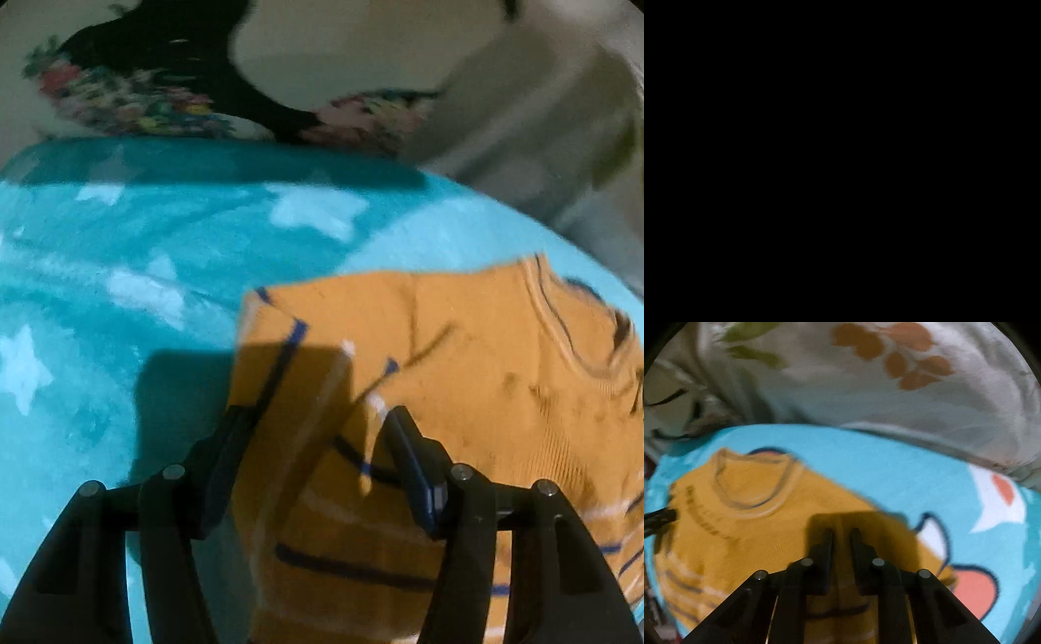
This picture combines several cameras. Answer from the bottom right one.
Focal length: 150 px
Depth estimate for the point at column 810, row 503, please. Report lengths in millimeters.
131

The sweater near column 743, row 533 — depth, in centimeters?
11.6

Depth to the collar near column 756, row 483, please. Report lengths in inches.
5.3

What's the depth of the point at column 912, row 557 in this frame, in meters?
0.105

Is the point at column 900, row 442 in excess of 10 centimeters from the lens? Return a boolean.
true

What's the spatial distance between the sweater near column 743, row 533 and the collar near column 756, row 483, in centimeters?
5.0

